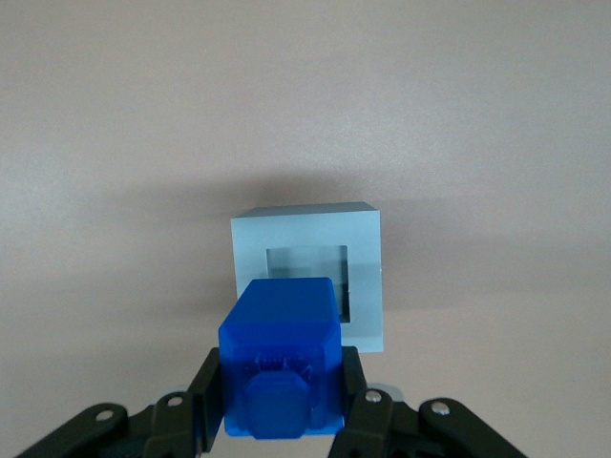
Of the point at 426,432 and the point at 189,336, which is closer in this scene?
the point at 426,432

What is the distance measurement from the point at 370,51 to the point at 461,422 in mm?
270

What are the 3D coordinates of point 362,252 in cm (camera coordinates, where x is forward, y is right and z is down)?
(23.0, 3.3, 1.4)

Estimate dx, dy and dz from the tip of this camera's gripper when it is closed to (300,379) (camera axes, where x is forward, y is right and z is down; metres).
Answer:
(-0.034, 0.007, -0.004)

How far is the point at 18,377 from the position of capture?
0.326 m

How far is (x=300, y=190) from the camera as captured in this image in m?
0.300

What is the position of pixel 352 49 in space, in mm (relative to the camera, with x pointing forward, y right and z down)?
(287, 34, -142)

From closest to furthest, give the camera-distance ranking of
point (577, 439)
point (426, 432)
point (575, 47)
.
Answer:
point (426, 432), point (575, 47), point (577, 439)

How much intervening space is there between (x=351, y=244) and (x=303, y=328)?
10.5 cm

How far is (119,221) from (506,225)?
12.62 inches

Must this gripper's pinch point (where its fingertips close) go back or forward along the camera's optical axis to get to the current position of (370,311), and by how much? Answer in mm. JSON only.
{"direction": "forward", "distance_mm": 79}

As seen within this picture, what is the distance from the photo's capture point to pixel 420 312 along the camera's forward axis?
12.17 inches

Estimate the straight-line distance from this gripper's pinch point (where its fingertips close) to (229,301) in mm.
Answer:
169

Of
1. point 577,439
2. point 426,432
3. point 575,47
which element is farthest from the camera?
point 577,439

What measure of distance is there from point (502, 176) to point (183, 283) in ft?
0.911

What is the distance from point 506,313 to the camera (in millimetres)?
307

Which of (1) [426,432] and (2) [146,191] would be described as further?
(2) [146,191]

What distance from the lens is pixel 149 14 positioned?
0.944 feet

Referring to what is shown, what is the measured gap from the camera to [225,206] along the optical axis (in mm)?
304

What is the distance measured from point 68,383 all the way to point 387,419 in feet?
1.120

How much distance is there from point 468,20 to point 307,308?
26.6cm

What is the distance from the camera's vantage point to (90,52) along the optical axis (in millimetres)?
292

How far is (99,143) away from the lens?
300 millimetres

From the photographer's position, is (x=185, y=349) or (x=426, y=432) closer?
(x=426, y=432)

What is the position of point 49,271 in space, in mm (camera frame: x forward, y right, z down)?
(314, -225, 36)

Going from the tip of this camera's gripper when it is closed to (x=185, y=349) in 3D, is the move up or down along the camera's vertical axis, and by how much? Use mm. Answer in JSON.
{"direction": "down", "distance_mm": 51}

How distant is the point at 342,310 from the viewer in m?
0.240
